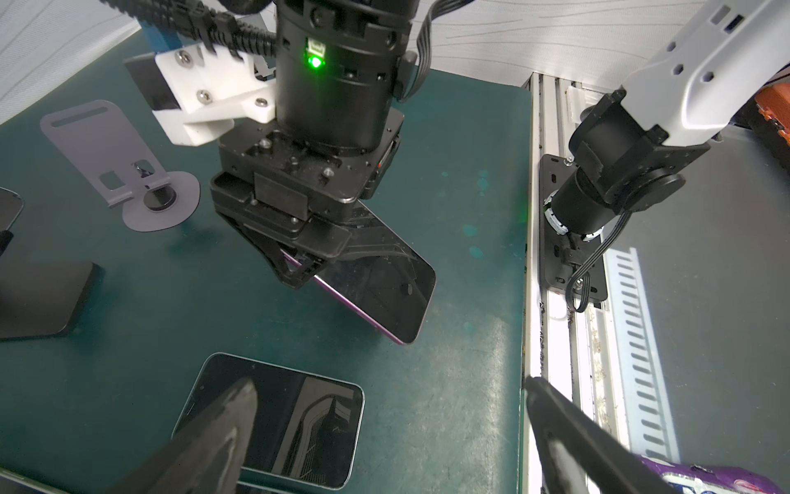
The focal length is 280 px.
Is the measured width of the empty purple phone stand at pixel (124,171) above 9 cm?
Nope
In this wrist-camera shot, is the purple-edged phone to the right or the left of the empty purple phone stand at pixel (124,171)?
Right
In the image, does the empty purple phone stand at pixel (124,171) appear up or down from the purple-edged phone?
Up
